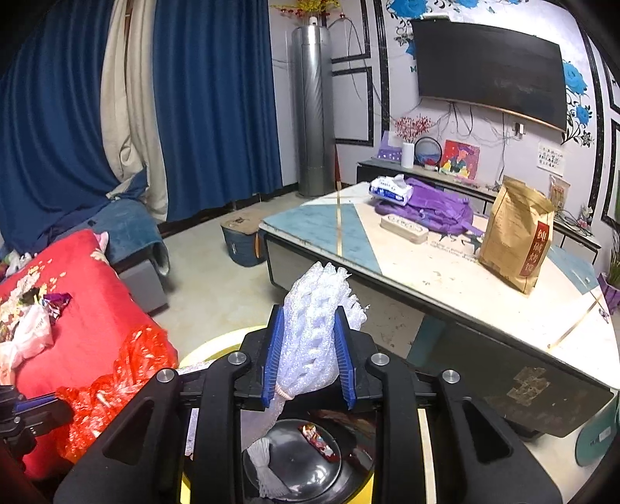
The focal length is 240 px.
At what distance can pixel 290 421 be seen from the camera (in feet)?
1.301

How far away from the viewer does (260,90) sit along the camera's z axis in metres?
1.709

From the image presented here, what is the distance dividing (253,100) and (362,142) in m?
1.092

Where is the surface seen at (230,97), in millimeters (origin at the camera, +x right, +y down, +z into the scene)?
(-658, -1328, 1613)

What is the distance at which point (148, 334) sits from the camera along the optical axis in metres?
0.226

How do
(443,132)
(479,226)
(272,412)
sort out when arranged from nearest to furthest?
(272,412) < (479,226) < (443,132)

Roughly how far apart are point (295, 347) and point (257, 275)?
1203 mm

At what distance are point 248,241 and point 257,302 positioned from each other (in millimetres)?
353

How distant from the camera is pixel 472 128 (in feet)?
4.213

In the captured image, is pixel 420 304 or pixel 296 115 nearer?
pixel 420 304

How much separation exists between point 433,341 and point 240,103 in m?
2.133

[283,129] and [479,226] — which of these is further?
[283,129]

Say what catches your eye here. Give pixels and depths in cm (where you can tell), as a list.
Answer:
- purple wrapper (58, 301)
- low table (426, 279): 50.8 cm
- white plastic bag (23, 341)
- white foam fruit net (314, 333)
- purple backpack (438, 209): 74.3 cm
- dark television (488, 74)

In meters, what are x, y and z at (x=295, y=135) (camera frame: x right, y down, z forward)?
(-0.128, -1.237, 2.251)

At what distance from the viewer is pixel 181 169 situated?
160.6cm

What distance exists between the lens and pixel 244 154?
76.25 inches

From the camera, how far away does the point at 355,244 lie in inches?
25.96

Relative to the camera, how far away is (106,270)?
1.082 ft
